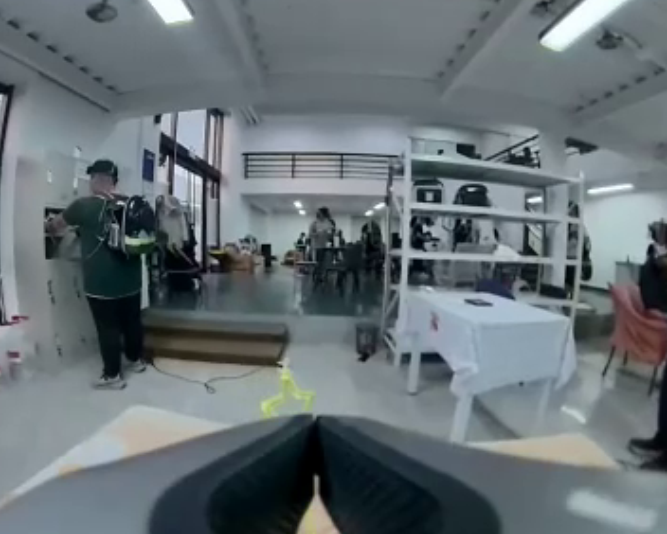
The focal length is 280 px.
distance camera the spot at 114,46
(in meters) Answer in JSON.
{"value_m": 1.76}
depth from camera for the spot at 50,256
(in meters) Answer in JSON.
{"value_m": 1.71}
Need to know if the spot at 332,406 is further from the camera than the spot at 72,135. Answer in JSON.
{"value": false}
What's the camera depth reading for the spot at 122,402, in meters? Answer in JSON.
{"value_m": 1.52}
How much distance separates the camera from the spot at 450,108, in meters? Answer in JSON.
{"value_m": 2.84}
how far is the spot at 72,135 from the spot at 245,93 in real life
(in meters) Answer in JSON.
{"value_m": 1.88}
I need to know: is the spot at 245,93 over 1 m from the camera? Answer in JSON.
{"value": true}
